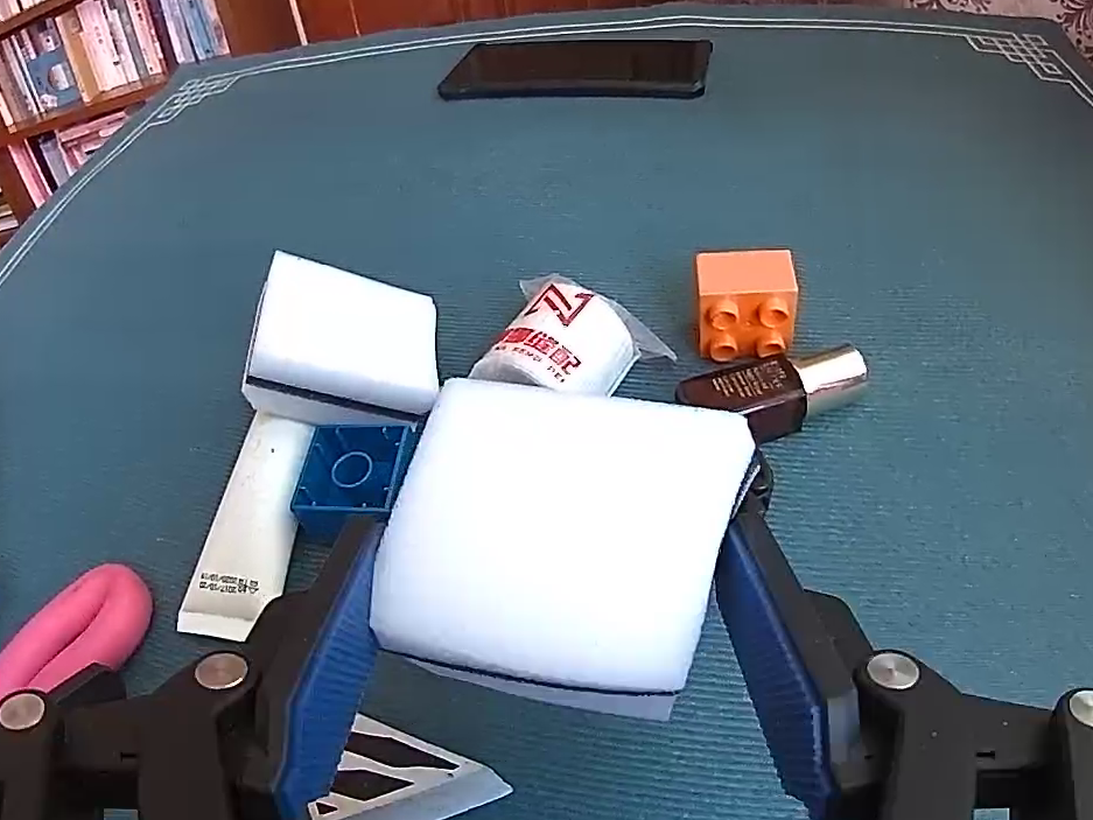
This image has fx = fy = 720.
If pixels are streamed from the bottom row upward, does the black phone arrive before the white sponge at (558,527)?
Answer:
no
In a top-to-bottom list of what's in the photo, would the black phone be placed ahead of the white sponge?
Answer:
yes
